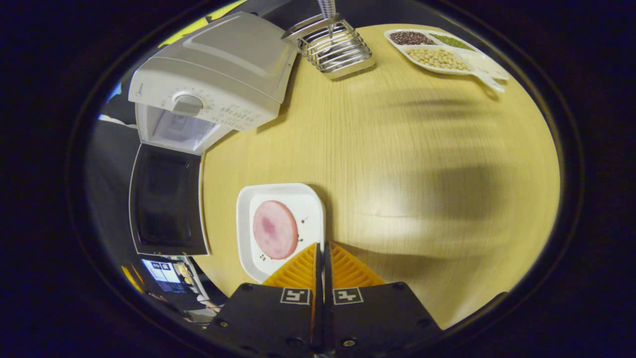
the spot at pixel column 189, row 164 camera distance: 37.6 centimetres
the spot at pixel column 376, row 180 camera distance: 13.5 centimetres
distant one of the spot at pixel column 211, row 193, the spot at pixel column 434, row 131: the spot at pixel column 211, row 193
